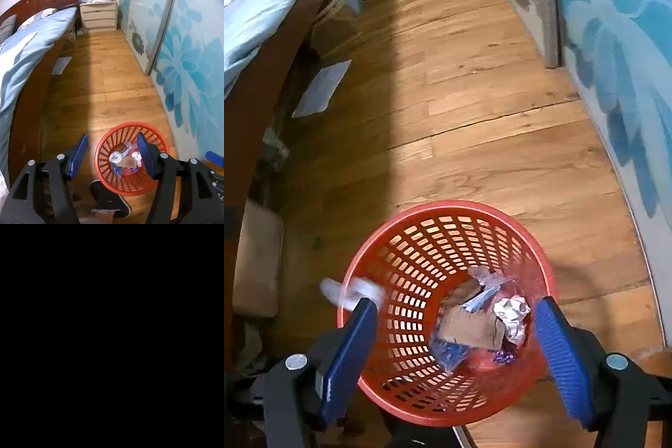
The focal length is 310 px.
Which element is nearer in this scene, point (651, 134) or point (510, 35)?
point (651, 134)

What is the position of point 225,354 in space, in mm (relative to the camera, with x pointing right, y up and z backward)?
(-335, -195, -338)

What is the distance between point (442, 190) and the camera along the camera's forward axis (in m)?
0.68

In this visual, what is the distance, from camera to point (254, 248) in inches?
26.04

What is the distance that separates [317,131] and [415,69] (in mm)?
372

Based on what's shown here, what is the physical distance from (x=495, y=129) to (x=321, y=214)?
49.6cm

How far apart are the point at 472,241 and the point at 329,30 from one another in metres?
1.11

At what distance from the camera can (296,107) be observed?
3.312 feet

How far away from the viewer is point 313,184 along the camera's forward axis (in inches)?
32.17

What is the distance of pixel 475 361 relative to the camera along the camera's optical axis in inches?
19.90

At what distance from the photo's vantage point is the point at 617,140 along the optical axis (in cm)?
50.4

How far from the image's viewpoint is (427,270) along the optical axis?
19.97 inches

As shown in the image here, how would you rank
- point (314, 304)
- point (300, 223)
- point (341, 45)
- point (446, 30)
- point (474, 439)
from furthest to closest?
point (341, 45) > point (446, 30) > point (300, 223) > point (314, 304) > point (474, 439)

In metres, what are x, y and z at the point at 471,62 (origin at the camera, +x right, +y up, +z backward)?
(0.066, 0.474, -0.814)

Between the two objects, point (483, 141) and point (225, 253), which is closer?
point (225, 253)

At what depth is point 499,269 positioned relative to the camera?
0.51m

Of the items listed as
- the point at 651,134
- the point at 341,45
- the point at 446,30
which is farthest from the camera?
the point at 341,45

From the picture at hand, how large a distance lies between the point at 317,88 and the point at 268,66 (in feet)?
1.76

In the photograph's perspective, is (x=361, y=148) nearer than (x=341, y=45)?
Yes

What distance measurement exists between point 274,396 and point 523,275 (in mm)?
402

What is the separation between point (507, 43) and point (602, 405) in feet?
3.17

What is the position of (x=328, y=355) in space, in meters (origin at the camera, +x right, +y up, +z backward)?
(-0.037, -0.041, -0.084)

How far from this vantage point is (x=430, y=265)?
50.1 centimetres
